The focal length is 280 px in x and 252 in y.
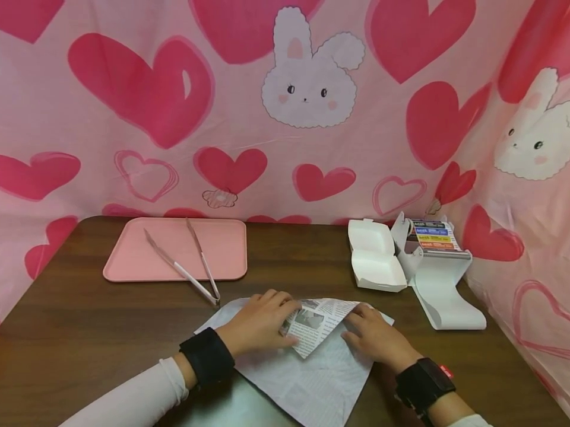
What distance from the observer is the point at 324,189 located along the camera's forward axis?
0.710m

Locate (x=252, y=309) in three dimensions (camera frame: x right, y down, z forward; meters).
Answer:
(-0.056, 0.184, 0.480)

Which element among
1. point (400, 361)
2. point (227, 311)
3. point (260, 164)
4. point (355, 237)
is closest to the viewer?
point (400, 361)

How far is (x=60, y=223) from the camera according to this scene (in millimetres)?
650

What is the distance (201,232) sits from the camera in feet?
2.313

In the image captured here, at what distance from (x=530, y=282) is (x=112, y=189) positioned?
35.70 inches

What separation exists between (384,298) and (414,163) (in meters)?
0.362

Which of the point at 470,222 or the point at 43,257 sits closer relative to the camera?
the point at 43,257

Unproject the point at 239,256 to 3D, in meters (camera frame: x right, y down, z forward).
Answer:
(-0.111, 0.115, 0.672)

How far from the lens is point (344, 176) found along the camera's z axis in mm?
677

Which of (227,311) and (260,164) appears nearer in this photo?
(227,311)

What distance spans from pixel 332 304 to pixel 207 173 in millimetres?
416

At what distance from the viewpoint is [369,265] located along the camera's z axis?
0.686 m

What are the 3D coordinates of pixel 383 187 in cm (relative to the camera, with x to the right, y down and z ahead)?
(25.3, -7.5, 71.7)

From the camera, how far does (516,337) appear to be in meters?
0.577

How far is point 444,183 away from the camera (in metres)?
0.818

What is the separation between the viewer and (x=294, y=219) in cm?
82.4

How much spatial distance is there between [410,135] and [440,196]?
1.100 ft

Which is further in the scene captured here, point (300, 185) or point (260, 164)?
point (300, 185)

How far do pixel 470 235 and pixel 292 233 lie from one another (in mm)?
457

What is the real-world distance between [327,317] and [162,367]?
0.952ft

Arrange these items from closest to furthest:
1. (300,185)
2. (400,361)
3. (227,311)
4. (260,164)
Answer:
(400,361)
(227,311)
(260,164)
(300,185)

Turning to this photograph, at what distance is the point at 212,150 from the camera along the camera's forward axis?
0.589 meters
